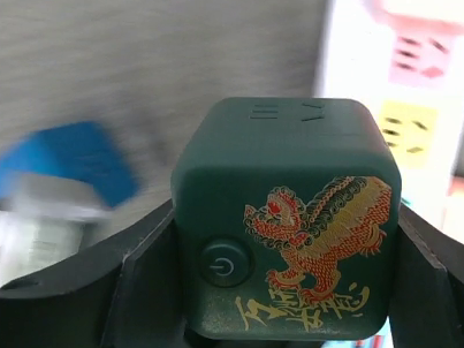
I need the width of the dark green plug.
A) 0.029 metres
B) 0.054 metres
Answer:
B
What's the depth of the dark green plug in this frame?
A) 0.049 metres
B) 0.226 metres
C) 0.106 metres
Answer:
C
